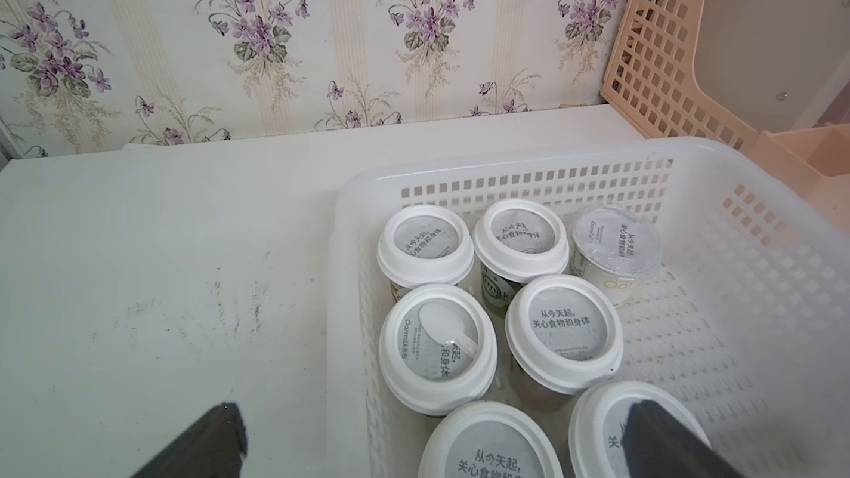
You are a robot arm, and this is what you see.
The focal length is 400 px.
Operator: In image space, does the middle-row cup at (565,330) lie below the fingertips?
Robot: no
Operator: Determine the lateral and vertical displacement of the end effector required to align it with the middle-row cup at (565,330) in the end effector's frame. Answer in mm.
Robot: 81 mm right, 97 mm down
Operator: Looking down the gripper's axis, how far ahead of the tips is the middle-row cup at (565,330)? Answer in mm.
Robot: 126 mm
